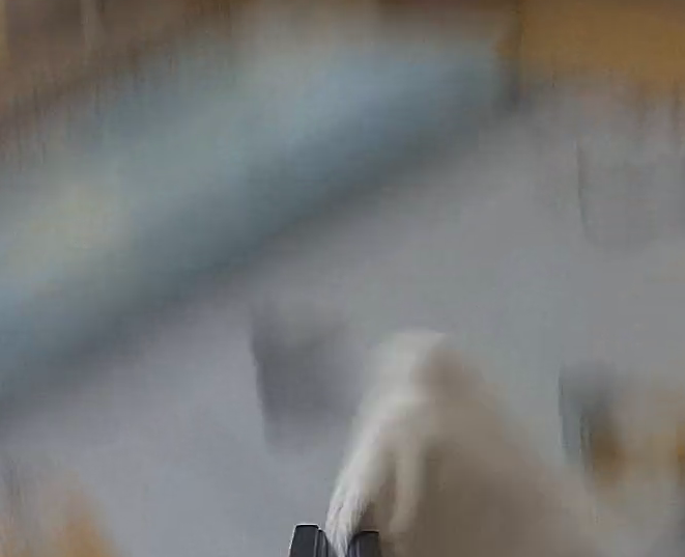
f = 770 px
What's the range from the camera to pixel (x=190, y=526)?
32.6 cm
Is pixel (x=446, y=104) out past 80 cm from the camera? (Y/N)
N
Is the distance from the camera to pixel (x=225, y=277) smaller than the distance from the camera to pixel (x=109, y=55)? (Y/N)
Y
Give the 3D distance separating pixel (x=503, y=248) and pixel (x=109, y=55).
91.0 cm
How much is the distance from pixel (x=477, y=80) to pixel (x=352, y=379)?
38.7 cm
